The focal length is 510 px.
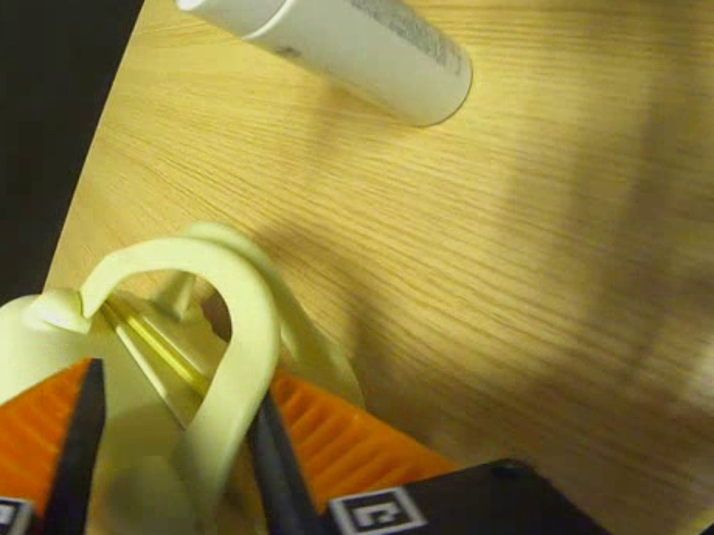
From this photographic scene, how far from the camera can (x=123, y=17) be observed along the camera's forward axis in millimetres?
528

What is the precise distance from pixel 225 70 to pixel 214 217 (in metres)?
0.145

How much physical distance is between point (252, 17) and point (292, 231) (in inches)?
6.75

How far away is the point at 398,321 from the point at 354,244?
0.055 m

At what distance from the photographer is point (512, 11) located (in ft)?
0.694

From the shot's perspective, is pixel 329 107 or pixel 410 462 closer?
pixel 410 462

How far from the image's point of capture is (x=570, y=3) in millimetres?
193

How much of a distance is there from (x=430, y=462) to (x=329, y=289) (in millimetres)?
179

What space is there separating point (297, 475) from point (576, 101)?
0.192 metres

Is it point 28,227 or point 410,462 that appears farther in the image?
point 28,227

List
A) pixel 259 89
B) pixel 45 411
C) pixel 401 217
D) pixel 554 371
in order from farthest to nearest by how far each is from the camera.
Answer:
pixel 259 89 → pixel 401 217 → pixel 554 371 → pixel 45 411

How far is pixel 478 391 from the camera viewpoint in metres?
0.215

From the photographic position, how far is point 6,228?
1.693 feet

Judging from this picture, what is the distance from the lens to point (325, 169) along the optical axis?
28.9cm

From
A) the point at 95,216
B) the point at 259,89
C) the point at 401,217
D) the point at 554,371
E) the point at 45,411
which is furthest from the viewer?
the point at 95,216

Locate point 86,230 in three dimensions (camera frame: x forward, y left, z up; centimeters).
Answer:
(51.6, 31.4, 4.2)

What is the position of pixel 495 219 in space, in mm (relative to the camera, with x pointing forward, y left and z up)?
(220, -64, 21)

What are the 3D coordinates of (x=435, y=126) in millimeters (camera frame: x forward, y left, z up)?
(243, -43, 77)

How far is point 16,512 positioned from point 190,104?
1.345ft

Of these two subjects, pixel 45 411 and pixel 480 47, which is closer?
pixel 45 411

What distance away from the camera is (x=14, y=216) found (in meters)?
0.518

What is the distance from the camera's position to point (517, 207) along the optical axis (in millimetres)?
214

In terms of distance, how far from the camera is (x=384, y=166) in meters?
0.263
